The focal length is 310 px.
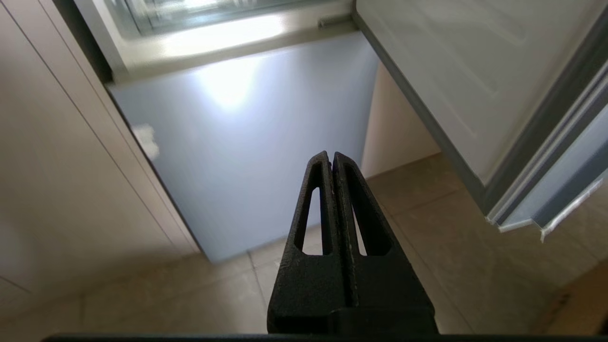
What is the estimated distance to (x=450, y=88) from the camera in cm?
40.0

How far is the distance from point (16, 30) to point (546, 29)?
0.776m

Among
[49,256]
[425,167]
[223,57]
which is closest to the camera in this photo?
[223,57]

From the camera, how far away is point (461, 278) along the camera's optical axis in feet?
3.588

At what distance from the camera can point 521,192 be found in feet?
1.079

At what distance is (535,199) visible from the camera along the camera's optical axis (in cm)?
33.6

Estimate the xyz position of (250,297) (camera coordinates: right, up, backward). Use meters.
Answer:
(-0.196, -0.451, -1.080)

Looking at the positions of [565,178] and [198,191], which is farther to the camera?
[198,191]

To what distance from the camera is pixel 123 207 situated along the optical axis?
906 mm

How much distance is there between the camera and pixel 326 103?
821 millimetres

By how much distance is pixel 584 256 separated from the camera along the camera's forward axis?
1.129m

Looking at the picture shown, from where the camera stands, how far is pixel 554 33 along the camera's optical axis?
0.847 feet

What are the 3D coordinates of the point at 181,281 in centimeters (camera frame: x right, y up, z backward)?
(-45.4, -41.3, -112.4)

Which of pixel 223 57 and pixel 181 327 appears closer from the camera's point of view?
pixel 223 57

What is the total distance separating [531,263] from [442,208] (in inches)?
13.88

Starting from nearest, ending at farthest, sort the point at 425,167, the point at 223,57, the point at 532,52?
the point at 532,52 < the point at 223,57 < the point at 425,167

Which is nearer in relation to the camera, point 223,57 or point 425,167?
point 223,57

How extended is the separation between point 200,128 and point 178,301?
0.691 m

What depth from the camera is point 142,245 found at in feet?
3.442

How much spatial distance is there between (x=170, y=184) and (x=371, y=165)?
0.740m

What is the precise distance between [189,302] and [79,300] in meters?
0.393

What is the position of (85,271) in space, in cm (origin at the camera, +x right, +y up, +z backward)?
(-74.3, -35.0, -103.2)
